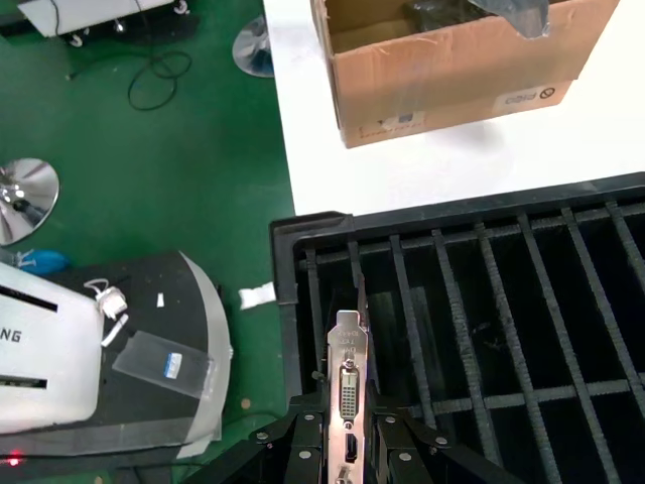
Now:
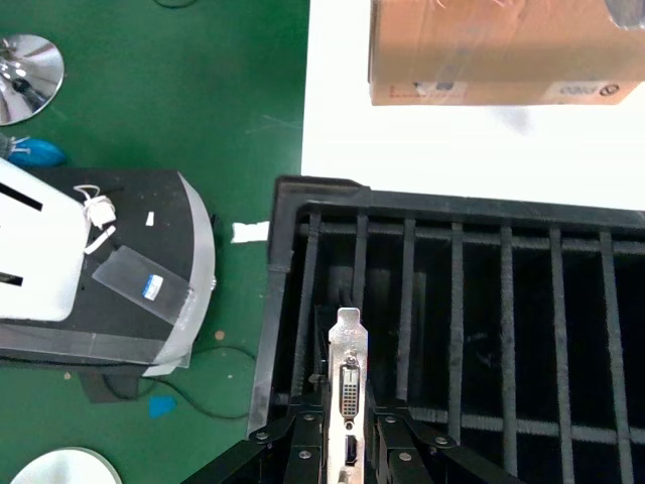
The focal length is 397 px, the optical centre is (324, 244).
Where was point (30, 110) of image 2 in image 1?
[31, 226]
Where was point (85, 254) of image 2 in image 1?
[102, 347]
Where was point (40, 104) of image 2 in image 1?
[40, 218]
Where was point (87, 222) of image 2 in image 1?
[100, 315]
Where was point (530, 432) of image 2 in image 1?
[550, 399]
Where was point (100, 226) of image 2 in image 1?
[113, 317]
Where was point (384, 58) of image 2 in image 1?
[344, 108]
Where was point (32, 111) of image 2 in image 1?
[33, 226]
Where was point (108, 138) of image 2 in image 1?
[108, 236]
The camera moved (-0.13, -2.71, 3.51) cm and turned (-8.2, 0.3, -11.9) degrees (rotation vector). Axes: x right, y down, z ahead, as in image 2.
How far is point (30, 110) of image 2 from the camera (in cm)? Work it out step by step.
Match in image 1: (31, 226)
Lens distortion: small
Corrected for the turn = (31, 226) rotated by (8.2, -0.3, 11.9) degrees = (36, 106)
Shift in x = 36 - 30 = 6 px, too small to triangulate
Estimated depth ≈ 138.6 cm
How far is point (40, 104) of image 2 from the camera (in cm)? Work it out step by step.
Match in image 1: (40, 218)
Lens distortion: small
Corrected for the turn = (40, 218) rotated by (8.2, -0.3, 11.9) degrees = (46, 99)
Shift in x = 46 - 40 = 6 px, too small to triangulate
Estimated depth ≈ 139.2 cm
